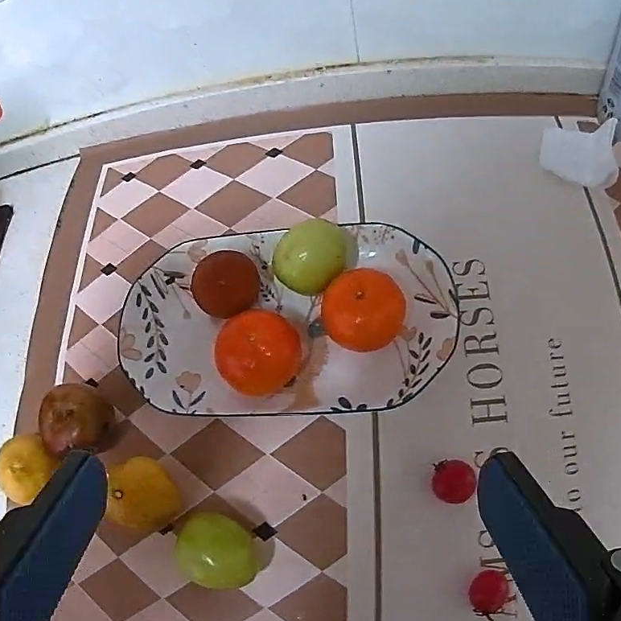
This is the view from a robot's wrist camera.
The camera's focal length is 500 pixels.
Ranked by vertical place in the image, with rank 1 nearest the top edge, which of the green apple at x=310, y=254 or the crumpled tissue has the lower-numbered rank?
the crumpled tissue
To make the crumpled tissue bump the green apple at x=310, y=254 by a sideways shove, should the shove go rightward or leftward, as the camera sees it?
leftward
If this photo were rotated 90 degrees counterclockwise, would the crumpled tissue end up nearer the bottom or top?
top
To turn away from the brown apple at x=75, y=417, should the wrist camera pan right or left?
right
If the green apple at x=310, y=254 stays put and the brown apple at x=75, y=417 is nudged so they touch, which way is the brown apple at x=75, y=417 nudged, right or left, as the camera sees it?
right
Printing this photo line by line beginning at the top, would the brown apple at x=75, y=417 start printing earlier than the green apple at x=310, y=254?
no
